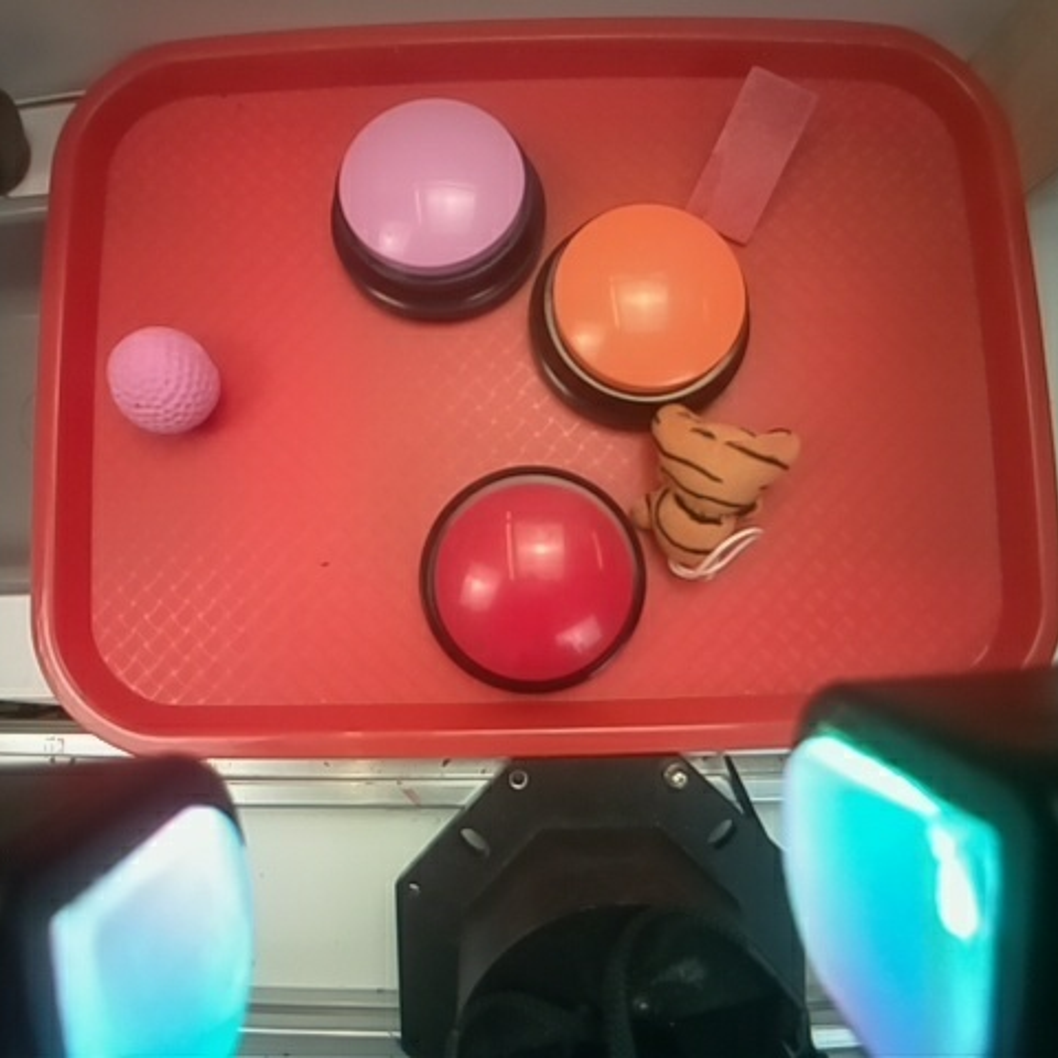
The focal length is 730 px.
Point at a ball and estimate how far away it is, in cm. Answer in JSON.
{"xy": [164, 378], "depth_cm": 26.5}
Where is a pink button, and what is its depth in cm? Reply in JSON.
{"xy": [433, 206], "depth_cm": 26.8}
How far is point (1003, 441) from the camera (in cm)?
29.4
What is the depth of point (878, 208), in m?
0.306
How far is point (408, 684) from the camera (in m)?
0.291
